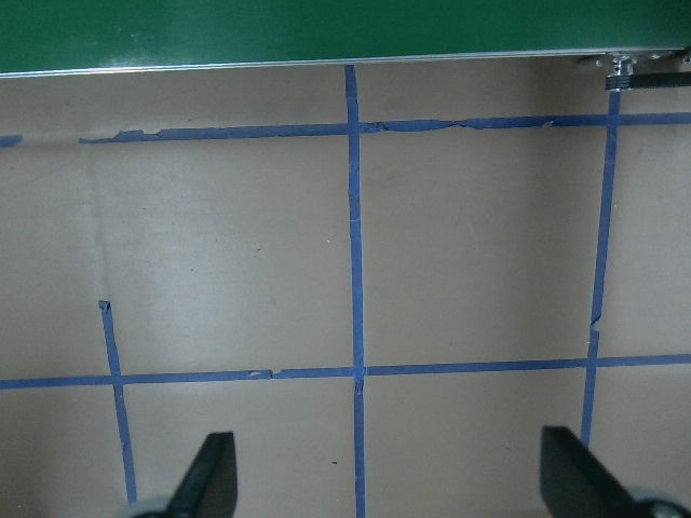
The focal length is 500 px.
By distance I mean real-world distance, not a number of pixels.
The direct distance between the spot at pixel (151, 187) and the spot at pixel (103, 220) works out to 5.7 cm.
The spot at pixel (151, 187) has a depth from the camera of 46.3 cm.
The camera's distance to the spot at pixel (476, 166) comes out to 46.4 cm.
The spot at pixel (211, 390) is at a depth of 50.9 cm.
Of the spot at pixel (171, 24) and the spot at pixel (103, 220), the more distant from the viewpoint is the spot at pixel (103, 220).
The camera is separated from the spot at pixel (456, 126) by 45.6 cm.
The spot at pixel (102, 292) lies at roughly 48.4 cm from the camera.
